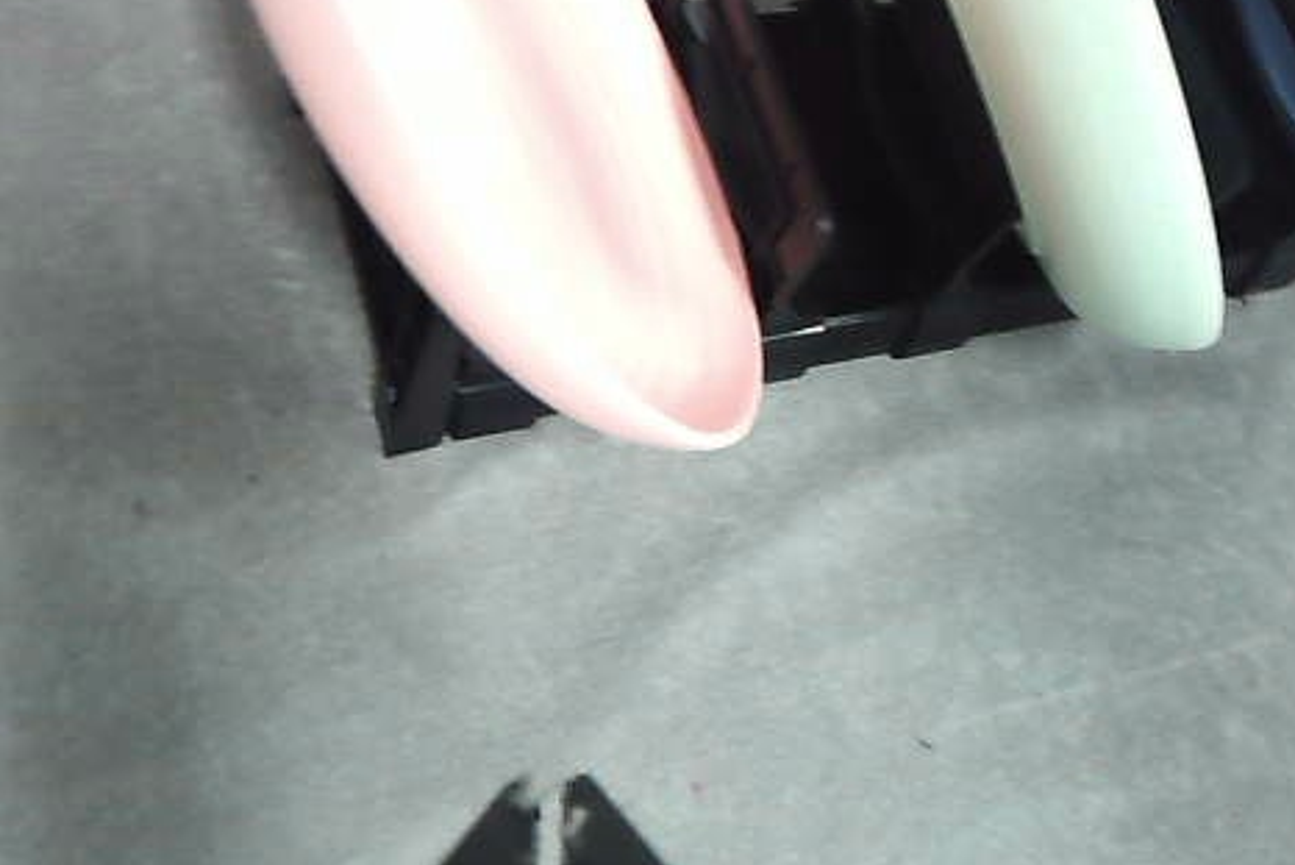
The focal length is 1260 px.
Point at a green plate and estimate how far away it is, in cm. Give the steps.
Pixel: (1060, 73)
Edge pixels: (991, 117), (1170, 50)
Apparent span = √((1170 − 991)² + (117 − 50)²) = 191 px
Real span ≈ 4.0 cm
Depth = focal length × real span ÷ apparent span = 1260 × 4.0 ÷ 191 = 26.4 cm
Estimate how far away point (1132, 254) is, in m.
0.267
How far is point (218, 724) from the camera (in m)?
0.304
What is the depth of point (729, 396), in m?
0.295
